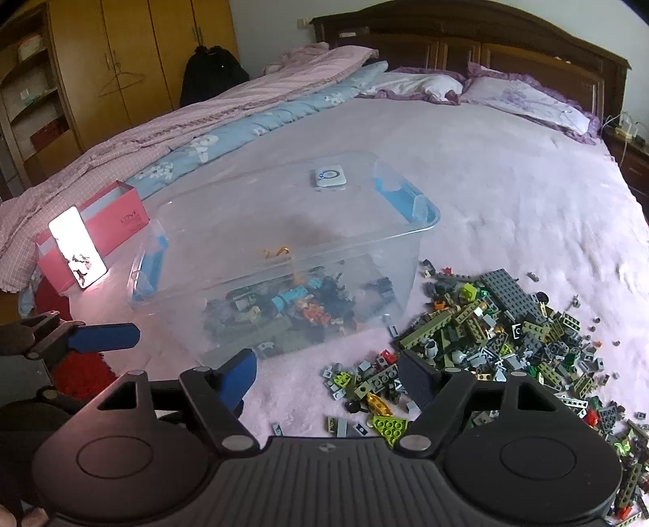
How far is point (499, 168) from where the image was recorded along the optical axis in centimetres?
62.5

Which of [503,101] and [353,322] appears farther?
[503,101]

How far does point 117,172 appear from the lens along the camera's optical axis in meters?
0.64

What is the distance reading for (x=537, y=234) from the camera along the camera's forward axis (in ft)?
1.44

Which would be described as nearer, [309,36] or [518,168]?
[518,168]

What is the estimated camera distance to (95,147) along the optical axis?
0.62 m

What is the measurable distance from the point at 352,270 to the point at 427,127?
33.08 inches

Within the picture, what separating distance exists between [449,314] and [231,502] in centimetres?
31.5

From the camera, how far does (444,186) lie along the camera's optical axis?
1.863 ft

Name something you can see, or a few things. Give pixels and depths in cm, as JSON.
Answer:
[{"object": "pink box", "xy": [97, 226], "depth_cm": 49.4}, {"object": "lit phone", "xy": [76, 247], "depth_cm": 45.3}]

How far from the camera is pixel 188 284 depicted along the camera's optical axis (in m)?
0.21

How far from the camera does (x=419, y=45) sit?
4.366 feet

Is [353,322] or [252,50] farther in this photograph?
[252,50]

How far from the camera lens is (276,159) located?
762 millimetres

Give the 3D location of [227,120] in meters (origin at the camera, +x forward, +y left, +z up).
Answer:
(0.897, 0.345, 0.565)

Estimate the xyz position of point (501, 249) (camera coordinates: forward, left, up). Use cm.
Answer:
(41.9, -27.4, 5.5)

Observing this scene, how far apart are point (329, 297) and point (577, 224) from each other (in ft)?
1.80

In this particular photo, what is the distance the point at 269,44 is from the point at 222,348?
2.68m
